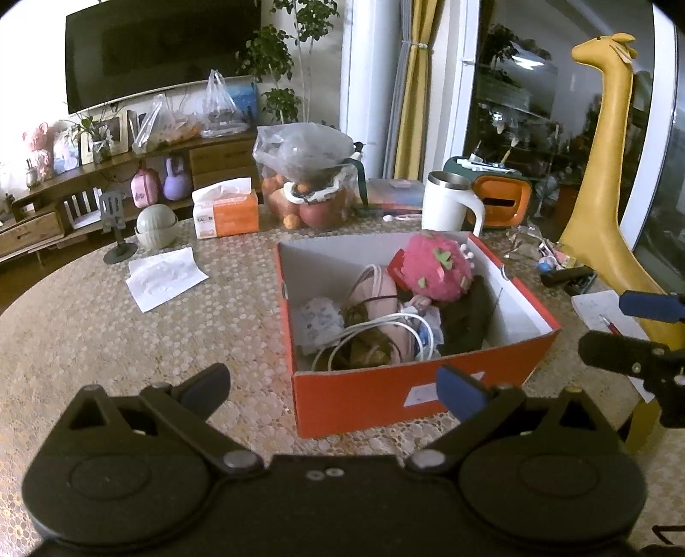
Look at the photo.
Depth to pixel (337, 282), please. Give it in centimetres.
42.4 centimetres
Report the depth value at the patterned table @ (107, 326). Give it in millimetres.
386 millimetres
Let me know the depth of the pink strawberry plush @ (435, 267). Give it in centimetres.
34.4 centimetres
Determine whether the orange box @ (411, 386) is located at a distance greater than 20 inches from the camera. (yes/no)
no
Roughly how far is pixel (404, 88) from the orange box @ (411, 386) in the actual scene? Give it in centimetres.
170.4 centimetres
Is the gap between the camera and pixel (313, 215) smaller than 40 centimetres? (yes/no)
no
